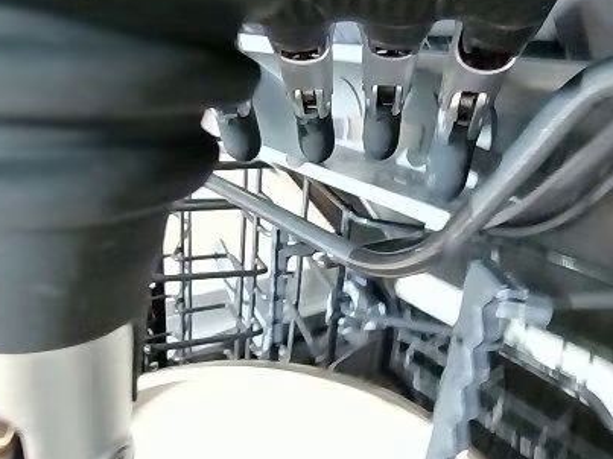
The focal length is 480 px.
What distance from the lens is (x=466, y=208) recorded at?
0.129 meters

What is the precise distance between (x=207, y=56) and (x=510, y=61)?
0.088 metres

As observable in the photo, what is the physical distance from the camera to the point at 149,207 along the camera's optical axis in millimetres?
66

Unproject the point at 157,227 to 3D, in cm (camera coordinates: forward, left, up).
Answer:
(7.2, 2.2, 0.0)

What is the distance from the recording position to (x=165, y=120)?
0.061 meters

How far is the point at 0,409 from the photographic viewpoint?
0.073m

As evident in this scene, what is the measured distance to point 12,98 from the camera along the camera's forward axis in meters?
0.052

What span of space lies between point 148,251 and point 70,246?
1.2cm

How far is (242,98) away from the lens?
0.068 metres

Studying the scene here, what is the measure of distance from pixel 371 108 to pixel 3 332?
130 mm

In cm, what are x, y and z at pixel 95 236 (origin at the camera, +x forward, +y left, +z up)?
(6.4, 2.7, -0.1)

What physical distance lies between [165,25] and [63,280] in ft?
0.115

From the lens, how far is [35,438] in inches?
2.99

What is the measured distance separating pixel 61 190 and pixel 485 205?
3.90 inches

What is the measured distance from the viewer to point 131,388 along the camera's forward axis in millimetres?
88

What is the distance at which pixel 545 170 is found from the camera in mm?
160

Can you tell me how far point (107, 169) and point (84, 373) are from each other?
3.5cm

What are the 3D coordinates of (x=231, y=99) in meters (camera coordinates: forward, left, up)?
(0.067, 0.010, 0.017)
